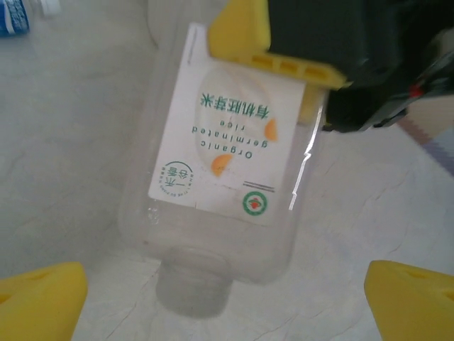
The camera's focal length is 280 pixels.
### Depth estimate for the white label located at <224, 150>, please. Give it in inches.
5.0 in

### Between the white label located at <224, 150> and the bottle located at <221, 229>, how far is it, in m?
0.036 m

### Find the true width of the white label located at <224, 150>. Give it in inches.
2.3 in

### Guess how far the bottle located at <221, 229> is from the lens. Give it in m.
0.129 m

